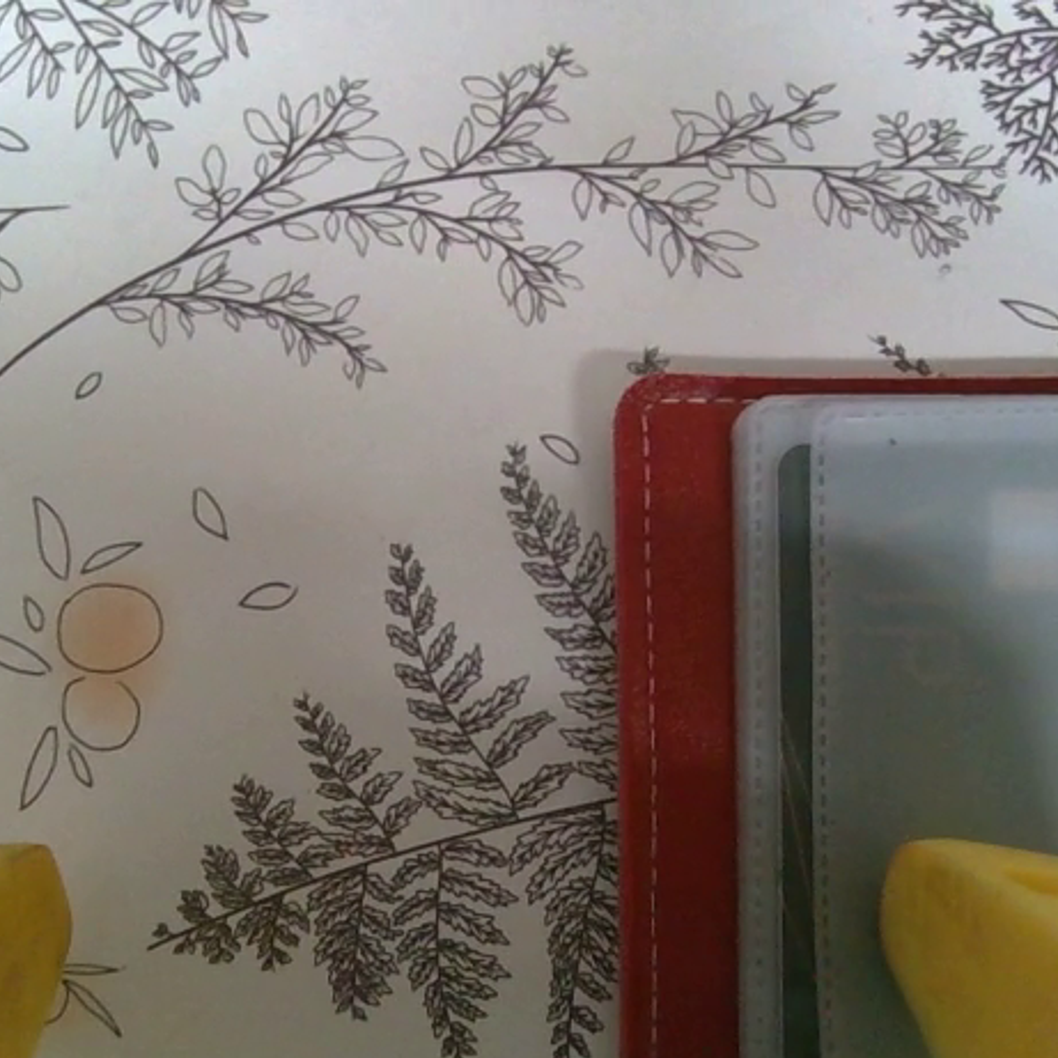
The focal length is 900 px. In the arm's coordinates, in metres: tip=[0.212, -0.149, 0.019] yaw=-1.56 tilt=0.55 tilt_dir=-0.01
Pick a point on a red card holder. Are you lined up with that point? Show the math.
Red card holder: at (673, 423)
Where the gripper would land: (505, 856)
Error right in the picture ≈ 0.020 m
Error up in the picture ≈ 0.050 m
Picture right, in the arm's axes = (cos(yaw), sin(yaw)) = (cos(-1.56), sin(-1.56)) = (0.011, -1.000)
Picture up, in the arm's axes = (-sin(yaw), cos(yaw)) = (1.000, 0.011)
Move = error right × picture right + error up × picture up = 0.020 × (0.011, -1.000) + 0.050 × (1.000, 0.011) = (0.050, -0.019) m
New position = tip + move = (0.212, -0.149) + (0.050, -0.019) = (0.262, -0.168) m
Distance to move = √(0.050² + (-0.019)²) = 0.053 m
Lined up (within 0.02 m)? 0.053 ≥ 0.02, so no
